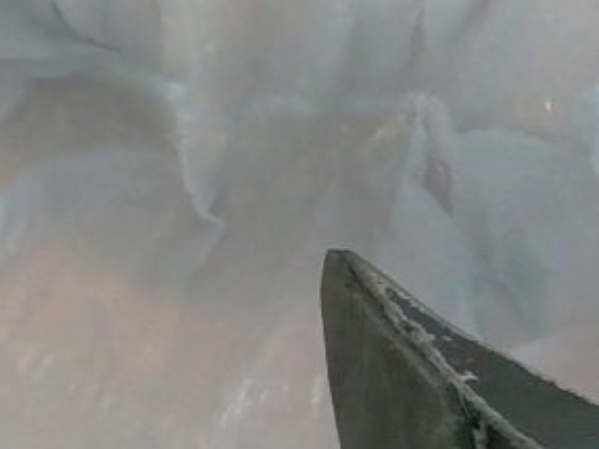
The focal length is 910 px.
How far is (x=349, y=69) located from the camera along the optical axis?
0.854ft

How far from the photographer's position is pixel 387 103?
274 mm

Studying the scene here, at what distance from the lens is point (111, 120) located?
0.26 metres

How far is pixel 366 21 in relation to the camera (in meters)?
0.24

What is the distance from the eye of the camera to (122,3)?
234mm

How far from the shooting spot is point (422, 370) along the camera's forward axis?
99 mm

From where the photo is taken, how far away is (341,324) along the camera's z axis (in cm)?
14.1

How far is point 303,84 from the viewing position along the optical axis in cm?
26.4

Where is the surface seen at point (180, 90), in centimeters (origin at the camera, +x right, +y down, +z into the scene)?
(-3.6, -4.0, 26.3)

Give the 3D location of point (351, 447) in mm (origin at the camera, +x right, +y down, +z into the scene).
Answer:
(7, 31, 133)

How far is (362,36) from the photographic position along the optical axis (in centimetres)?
24.9
